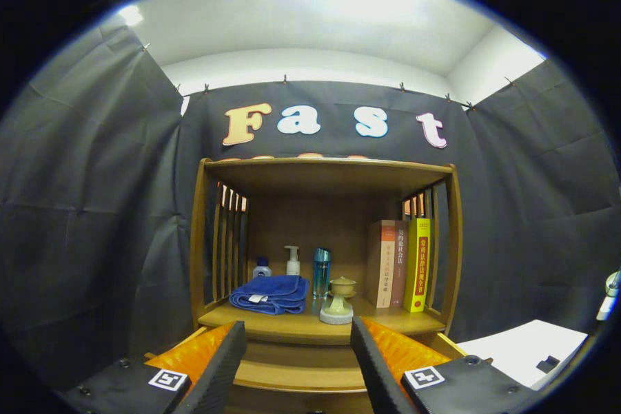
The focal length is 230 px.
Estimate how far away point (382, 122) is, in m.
1.162
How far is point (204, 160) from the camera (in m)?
0.483
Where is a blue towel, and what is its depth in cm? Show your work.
Location: (284, 288)
Endpoints: (230, 295), (305, 295)
Span in the image = 305 - 230 = 75 px
Actual span ≈ 19.8 cm
Distance = focal length * actual span / span in the image = 230 * 19.8 / 75 = 60.7 cm
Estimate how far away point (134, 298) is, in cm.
83.7
